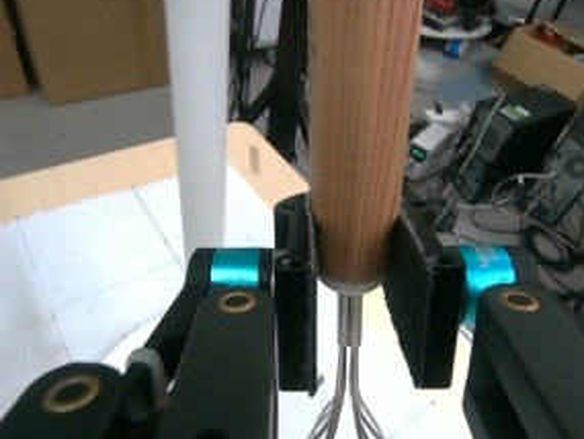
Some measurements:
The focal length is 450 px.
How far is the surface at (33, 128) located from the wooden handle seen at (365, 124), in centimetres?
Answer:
177.3
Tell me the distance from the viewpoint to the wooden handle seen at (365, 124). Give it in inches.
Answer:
3.2
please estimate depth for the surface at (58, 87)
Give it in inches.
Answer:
64.6
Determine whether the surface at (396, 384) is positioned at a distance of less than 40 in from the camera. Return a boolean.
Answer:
true
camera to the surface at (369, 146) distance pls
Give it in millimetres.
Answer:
84
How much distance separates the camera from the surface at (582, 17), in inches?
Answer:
101.0
